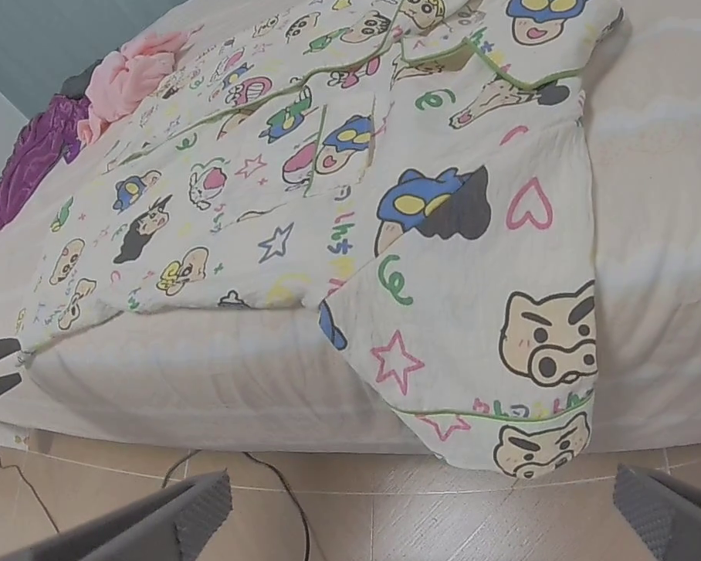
Operator: Is pixel x=162, y=470 at a shallower depth than pixel x=286, y=186?
Robot: no
Operator: Say the depth of pixel x=562, y=475.
Robot: The range from the camera to pixel x=562, y=475 is 437 millimeters.
Operator: Estimate the distance between the camera and pixel x=417, y=75.
Robot: The depth of pixel x=417, y=75 is 223 millimeters.
Operator: Taking depth into account, what's the distance between pixel x=562, y=475 and pixel x=252, y=165?
Robot: The Euclidean distance from pixel x=562, y=475 to pixel x=252, y=165 measures 501 millimeters.
Operator: Range to pixel x=256, y=73?
Robot: In camera coordinates, pixel x=256, y=73 has a depth of 384 millimeters.
Operator: What's nearer the camera in this picture, pixel x=489, y=461 or pixel x=252, y=165?
Robot: Of pixel x=489, y=461 and pixel x=252, y=165, nearest the camera position is pixel x=489, y=461.
